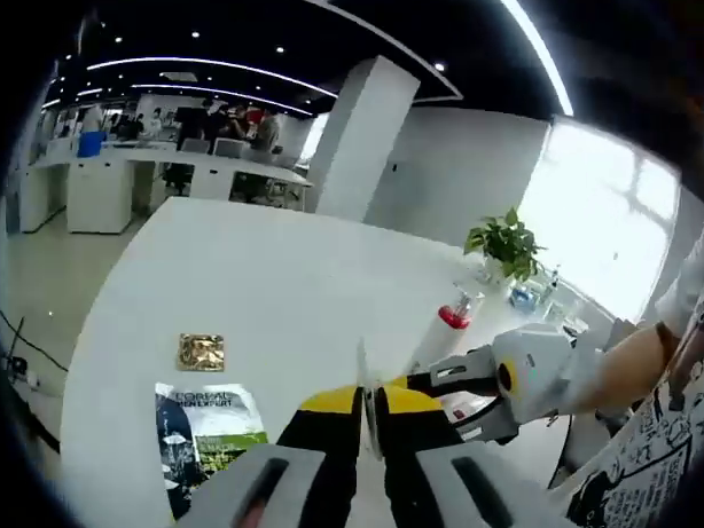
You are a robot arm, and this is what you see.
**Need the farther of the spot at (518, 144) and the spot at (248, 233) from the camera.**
the spot at (518, 144)

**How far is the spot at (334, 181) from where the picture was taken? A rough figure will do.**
8 feet

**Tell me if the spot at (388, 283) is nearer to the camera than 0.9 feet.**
nope

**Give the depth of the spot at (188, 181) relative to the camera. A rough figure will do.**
7 feet

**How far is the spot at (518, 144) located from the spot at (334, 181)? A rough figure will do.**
7 feet

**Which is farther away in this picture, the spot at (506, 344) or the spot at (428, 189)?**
the spot at (428, 189)

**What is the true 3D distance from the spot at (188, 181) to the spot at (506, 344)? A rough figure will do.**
10 feet

